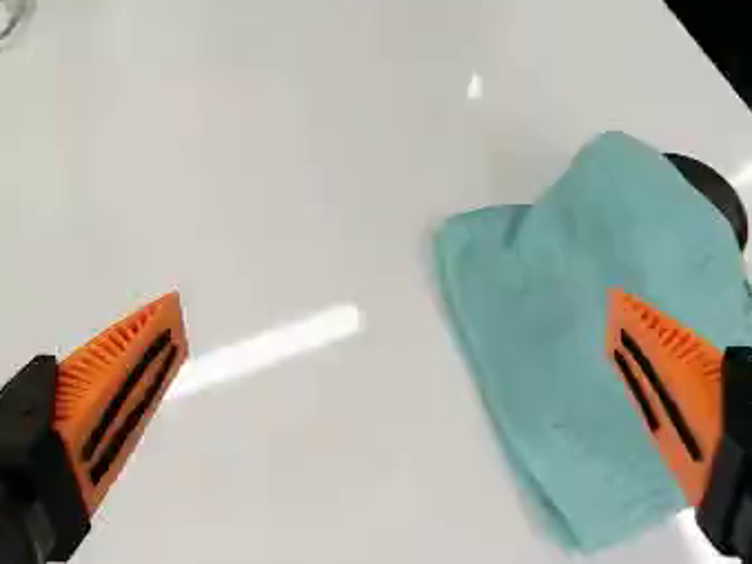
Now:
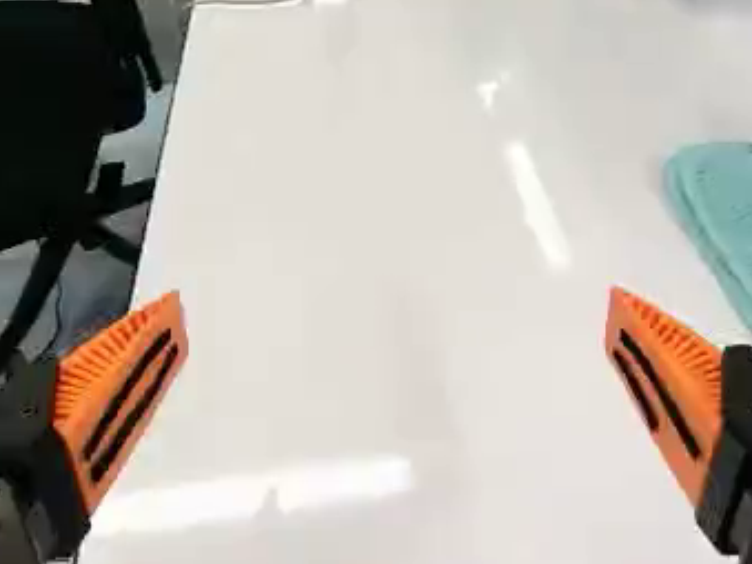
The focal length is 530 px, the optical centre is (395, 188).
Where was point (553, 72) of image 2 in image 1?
[324, 109]
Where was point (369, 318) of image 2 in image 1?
[119, 523]
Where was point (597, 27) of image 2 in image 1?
[380, 20]
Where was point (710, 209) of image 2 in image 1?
[467, 306]
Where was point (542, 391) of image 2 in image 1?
out of view
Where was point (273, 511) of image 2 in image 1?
out of view
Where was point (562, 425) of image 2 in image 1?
out of view
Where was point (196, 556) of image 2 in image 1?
out of view
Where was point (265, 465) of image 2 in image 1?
out of view
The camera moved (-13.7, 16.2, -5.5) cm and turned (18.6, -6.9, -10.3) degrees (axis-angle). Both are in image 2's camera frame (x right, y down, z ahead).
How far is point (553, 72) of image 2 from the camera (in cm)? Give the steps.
In image 1: (324, 109)
Lens distortion: small
Corrected for the turn = (324, 109) rotated by (-18.6, 6.9, 10.3) degrees = (388, 276)
Shift in y = 276 - 72 = 204 px
Pixels from centre = 276 - 188 = 88 px
Depth = (focal length × move down - pixels from centre × move ahead) / shift = (530 × 16.2 - 88 × (-5.5)) / 204 = (8586 - (-484)) / 204 = 9070 / 204 = 44.5 cm
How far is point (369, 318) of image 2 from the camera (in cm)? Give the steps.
In image 1: (119, 523)
Lens distortion: small
Corrected for the turn = (119, 523) rotated by (-18.6, 6.9, 10.3) degrees = (46, 725)
Shift in y = 725 - 318 = 407 px
Pixels from centre = 725 - 188 = 537 px
Depth = (focal length × move down - pixels from centre × move ahead) / shift = (530 × 16.2 - 537 × (-5.5)) / 407 = (8586 - (-2953.5)) / 407 = 11539.5 / 407 = 28.4 cm
